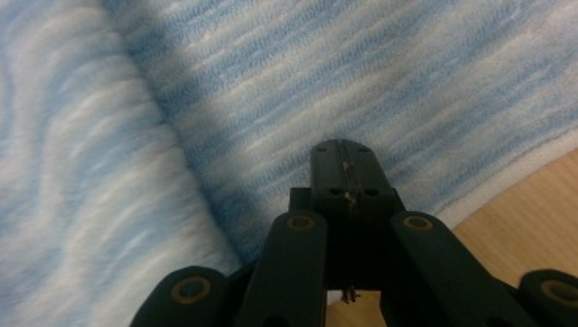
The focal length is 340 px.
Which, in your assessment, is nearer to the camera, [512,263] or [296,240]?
[296,240]

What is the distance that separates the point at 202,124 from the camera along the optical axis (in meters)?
0.12

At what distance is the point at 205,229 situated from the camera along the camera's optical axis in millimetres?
115

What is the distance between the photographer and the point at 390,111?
11.0cm

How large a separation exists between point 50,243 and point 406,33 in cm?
13.8

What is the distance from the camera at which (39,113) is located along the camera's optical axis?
0.11m

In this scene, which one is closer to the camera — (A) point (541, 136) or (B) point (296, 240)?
(B) point (296, 240)

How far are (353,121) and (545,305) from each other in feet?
0.24

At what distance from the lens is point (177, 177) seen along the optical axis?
0.375ft

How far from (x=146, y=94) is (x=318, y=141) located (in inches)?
2.31

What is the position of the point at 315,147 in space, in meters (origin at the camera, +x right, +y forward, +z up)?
(0.008, 0.097, 0.005)

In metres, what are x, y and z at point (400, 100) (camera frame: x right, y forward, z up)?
(0.036, 0.109, 0.021)

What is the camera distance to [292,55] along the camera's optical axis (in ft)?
0.36

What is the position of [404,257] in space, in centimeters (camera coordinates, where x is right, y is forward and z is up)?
(2.2, 6.4, -1.8)

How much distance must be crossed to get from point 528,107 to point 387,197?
7.1 cm

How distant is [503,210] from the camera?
0.11m

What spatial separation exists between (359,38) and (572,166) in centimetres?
8.3

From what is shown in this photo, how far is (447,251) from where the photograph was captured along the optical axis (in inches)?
2.44

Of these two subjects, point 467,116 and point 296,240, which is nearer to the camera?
point 296,240

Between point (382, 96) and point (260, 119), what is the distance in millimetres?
41

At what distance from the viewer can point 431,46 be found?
10.7 cm
